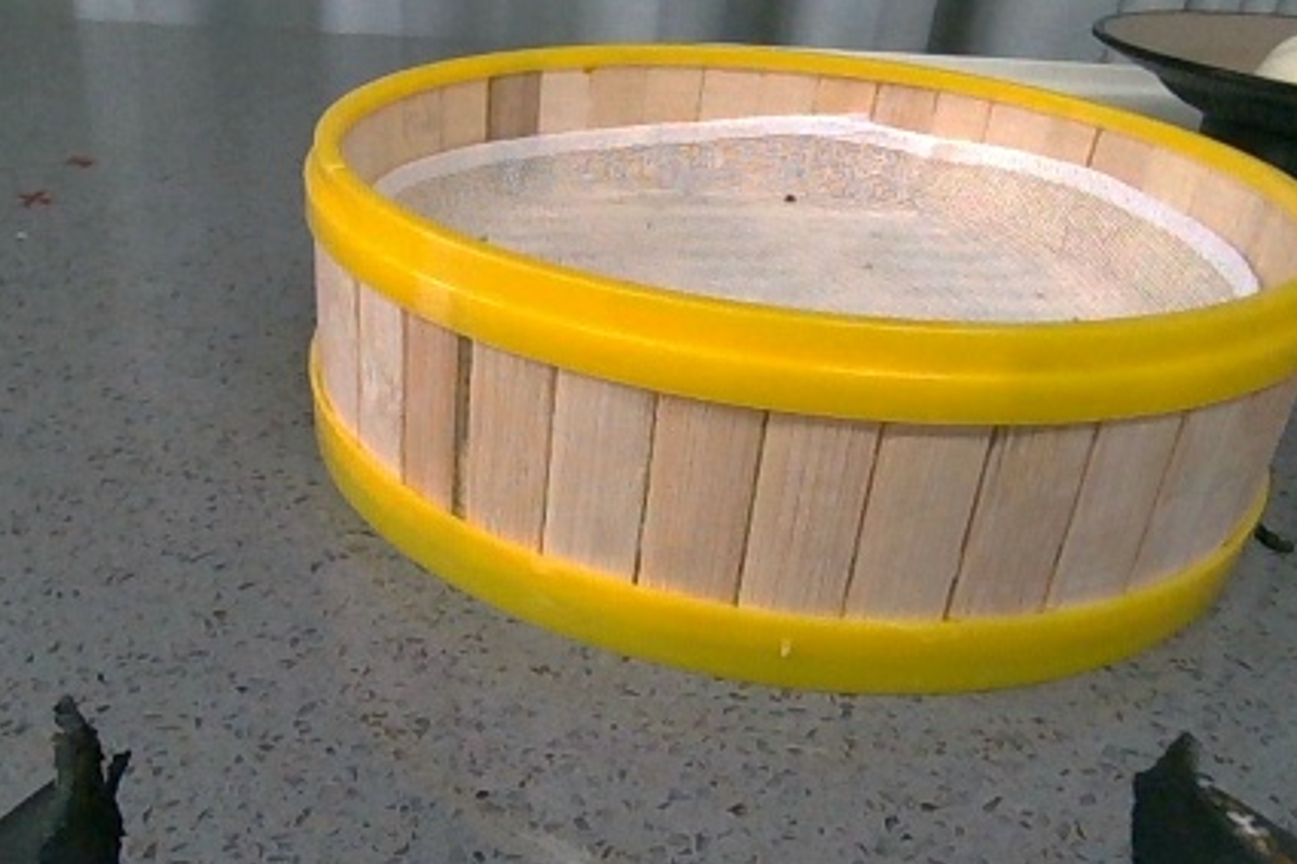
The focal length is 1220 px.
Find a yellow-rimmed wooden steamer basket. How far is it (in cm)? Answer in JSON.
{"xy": [822, 471], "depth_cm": 19.2}
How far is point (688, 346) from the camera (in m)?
0.187
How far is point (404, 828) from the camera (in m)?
0.182
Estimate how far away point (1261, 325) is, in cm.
19.9
